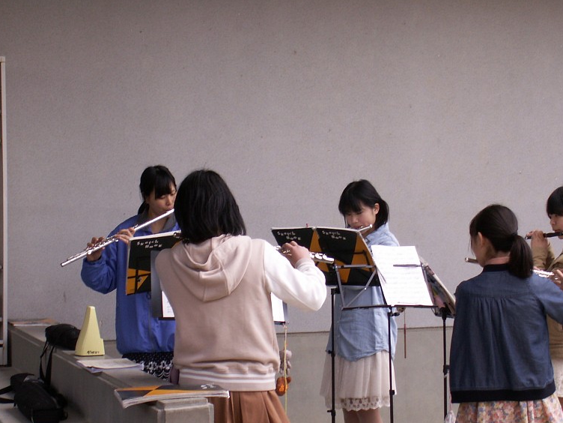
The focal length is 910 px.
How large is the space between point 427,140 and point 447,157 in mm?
167

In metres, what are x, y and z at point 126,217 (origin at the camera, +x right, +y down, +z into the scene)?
(-0.85, 0.04, 5.10)

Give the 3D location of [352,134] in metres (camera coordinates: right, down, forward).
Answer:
(0.43, -0.46, 5.48)

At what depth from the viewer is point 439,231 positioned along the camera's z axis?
5584mm

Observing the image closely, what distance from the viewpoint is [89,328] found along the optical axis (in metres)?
3.67

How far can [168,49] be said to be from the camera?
5.22m

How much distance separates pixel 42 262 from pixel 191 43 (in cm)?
148

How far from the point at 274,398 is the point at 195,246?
509mm

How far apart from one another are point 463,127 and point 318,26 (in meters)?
1.10

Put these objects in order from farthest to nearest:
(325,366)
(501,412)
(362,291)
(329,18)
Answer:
(329,18) → (325,366) → (362,291) → (501,412)

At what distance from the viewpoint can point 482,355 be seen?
9.70ft

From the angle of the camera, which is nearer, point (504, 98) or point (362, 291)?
point (362, 291)

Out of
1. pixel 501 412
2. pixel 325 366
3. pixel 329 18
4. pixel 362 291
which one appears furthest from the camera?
pixel 329 18

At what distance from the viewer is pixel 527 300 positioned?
2.98 meters

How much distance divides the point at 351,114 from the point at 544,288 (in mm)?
2652

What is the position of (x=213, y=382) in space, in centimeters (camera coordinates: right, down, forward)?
(-20, 49, 263)

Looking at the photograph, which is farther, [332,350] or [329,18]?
[329,18]

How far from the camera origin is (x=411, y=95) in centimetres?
559

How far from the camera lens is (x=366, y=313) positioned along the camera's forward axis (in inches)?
163

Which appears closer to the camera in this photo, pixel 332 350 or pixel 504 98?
pixel 332 350

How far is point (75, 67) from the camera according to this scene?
506cm

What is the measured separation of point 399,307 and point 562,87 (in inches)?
106

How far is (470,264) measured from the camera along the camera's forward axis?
18.3 ft
